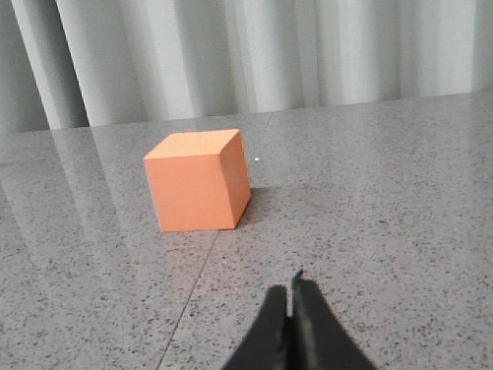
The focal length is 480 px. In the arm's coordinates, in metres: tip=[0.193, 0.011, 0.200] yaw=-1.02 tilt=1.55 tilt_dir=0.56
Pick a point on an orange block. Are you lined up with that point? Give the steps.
Orange block: pixel (197, 179)
Spot straight below the gripper: below the image
Error right in the image ≈ -0.076 m
Error up in the image ≈ 0.239 m
Image right, in the arm's axes = (cos(yaw), sin(yaw)) = (cos(-1.02), sin(-1.02)) = (0.523, -0.852)
Image up, in the arm's axes = (-sin(yaw), cos(yaw)) = (0.852, 0.523)
Move = error right × image right + error up × image up = -0.076 × (0.523, -0.852) + 0.239 × (0.852, 0.523) = (0.164, 0.190) m
New position = tip + move = (0.193, 0.011) + (0.164, 0.190) = (0.357, 0.201) m
Distance to move = √(0.164² + 0.190²) = 0.251 m
Lined up (within 0.02 m)? 0.251 ≥ 0.02, so no
